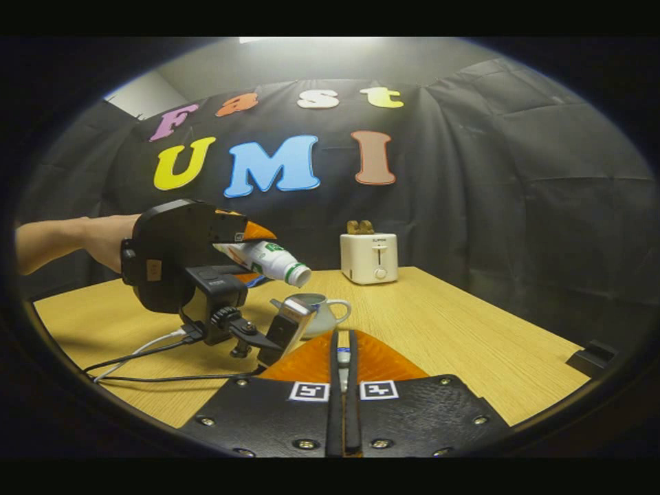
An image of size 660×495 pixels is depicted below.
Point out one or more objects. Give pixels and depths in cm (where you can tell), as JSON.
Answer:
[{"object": "table", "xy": [471, 331], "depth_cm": 23.8}, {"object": "teapot", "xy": [322, 311]}, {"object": "toaster", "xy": [368, 256], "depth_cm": 53.9}]

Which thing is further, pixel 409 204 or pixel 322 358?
pixel 409 204

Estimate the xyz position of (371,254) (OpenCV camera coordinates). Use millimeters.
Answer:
(108, 18, 538)

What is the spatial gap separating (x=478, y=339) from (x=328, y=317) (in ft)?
0.776

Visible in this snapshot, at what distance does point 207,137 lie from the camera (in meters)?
0.668

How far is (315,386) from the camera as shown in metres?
0.063

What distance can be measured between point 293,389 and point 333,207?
708 millimetres

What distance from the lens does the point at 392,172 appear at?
72.7cm

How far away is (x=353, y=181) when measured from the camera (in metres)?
0.724

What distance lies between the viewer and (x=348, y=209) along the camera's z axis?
0.735 metres

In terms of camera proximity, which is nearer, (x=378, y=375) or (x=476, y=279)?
(x=378, y=375)

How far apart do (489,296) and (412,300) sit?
1.343 ft

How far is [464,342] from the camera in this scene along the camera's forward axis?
21.1 centimetres

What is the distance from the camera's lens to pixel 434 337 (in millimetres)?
245

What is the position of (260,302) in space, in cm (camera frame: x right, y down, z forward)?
(-15.7, 13.8, 43.9)

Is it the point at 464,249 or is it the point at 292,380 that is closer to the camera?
the point at 292,380

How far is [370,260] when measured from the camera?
1.772 ft

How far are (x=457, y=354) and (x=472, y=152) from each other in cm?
78.3
